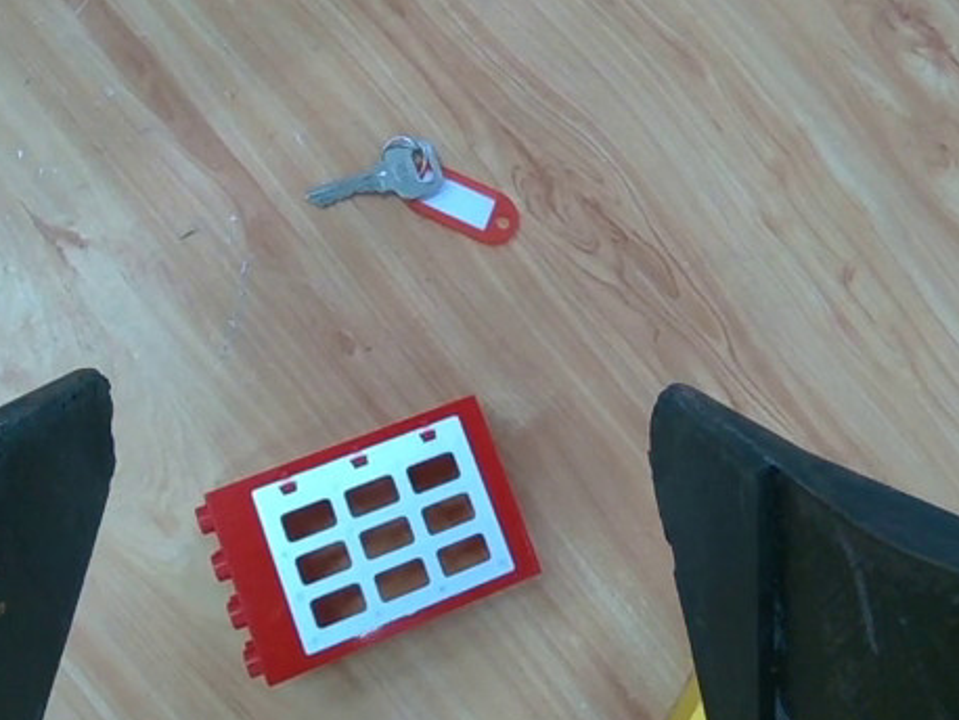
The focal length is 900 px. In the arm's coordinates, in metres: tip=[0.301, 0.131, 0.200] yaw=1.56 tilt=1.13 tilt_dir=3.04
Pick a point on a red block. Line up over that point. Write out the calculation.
Red block: pixel (371, 534)
Where the gripper would land: (316, 456)
Error right in the picture ~ 0.019 m
Error up in the picture ~ -0.025 m
Picture right, in the arm's axes = (cos(yaw), sin(yaw)) = (cos(1.56), sin(1.56)) = (0.011, 1.000)
Picture up, in the arm's axes = (-sin(yaw), cos(yaw)) = (-1.000, 0.011)
Move = error right * picture right + error up * picture up = 0.019 * (0.011, 1.000) + (-0.025) * (-1.000, 0.011) = (0.025, 0.019) m
New position = tip + move = (0.301, 0.131) + (0.025, 0.019) = (0.326, 0.150) m
Distance to move = sqrt(0.025**2 + 0.019**2) = 0.031 m
Lined up before moving (within 0.02 m)? 0.031 >= 0.02, so no
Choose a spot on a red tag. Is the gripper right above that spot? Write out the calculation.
Red tag: pixel (465, 206)
Where the gripper would land: (316, 456)
Error right in the picture ~ 0.058 m
Error up in the picture ~ 0.099 m
Picture right, in the arm's axes = (cos(yaw), sin(yaw)) = (cos(1.56), sin(1.56)) = (0.011, 1.000)
Picture up, in the arm's axes = (-sin(yaw), cos(yaw)) = (-1.000, 0.011)
Move = error right * picture right + error up * picture up = 0.058 * (0.011, 1.000) + 0.099 * (-1.000, 0.011) = (-0.098, 0.059) m
New position = tip + move = (0.301, 0.131) + (-0.098, 0.059) = (0.203, 0.190) m
Distance to move = sqrt((-0.098)**2 + 0.059**2) = 0.114 m
Lined up (within 0.02 m)? 0.114 >= 0.02, so no
